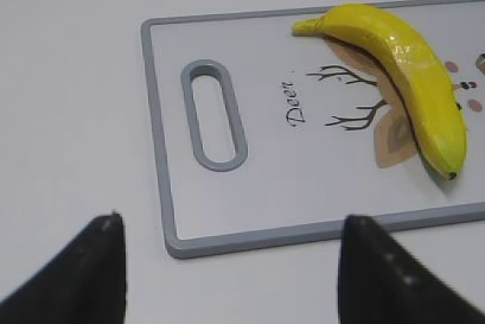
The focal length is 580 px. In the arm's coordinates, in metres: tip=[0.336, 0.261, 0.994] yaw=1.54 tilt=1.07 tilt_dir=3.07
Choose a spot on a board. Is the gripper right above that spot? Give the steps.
Board: pixel (166, 146)
Spot straight below the gripper: below the image
Gap right in the image ~ -0.029 m
Gap up in the image ~ 0.198 m
Image right, in the arm's axes = (cos(yaw), sin(yaw)) = (cos(1.54), sin(1.54)) = (0.031, 1.000)
Image up, in the arm's axes = (-sin(yaw), cos(yaw)) = (-1.000, 0.031)
Move = gap right * image right + gap up * image up = -0.029 * (0.031, 1.000) + 0.198 * (-1.000, 0.031) = (-0.199, -0.023) m
New position = tip + move = (0.336, 0.261) + (-0.199, -0.023) = (0.137, 0.238) m
Length of the move = sqrt((-0.199)**2 + (-0.023)**2) = 0.200 m
Lined up (within 0.02 m)? 0.200 >= 0.02, so no
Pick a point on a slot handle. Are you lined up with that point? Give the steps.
Slot handle: pixel (214, 114)
Spot straight below the gripper: below the image
Gap right in the image ~ 0.005 m
Gap up in the image ~ 0.232 m
Image right, in the arm's axes = (cos(yaw), sin(yaw)) = (cos(1.54), sin(1.54)) = (0.031, 1.000)
Image up, in the arm's axes = (-sin(yaw), cos(yaw)) = (-1.000, 0.031)
Move = gap right * image right + gap up * image up = 0.005 * (0.031, 1.000) + 0.232 * (-1.000, 0.031) = (-0.232, 0.012) m
New position = tip + move = (0.336, 0.261) + (-0.232, 0.012) = (0.104, 0.273) m
Length of the move = sqrt((-0.232)**2 + 0.012**2) = 0.232 m
Lined up (within 0.02 m)? 0.232 >= 0.02, so no
